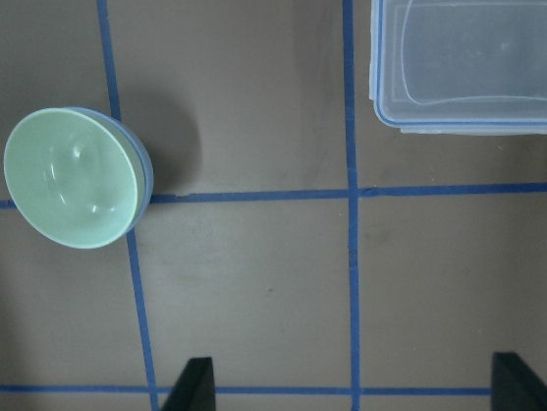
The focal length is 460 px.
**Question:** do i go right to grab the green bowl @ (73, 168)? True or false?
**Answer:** False

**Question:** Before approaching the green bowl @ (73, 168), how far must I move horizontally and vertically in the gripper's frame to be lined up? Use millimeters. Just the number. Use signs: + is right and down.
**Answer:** -268, -56

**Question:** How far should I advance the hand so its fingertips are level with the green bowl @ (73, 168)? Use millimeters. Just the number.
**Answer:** 325

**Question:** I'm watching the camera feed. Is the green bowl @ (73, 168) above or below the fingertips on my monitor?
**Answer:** Above

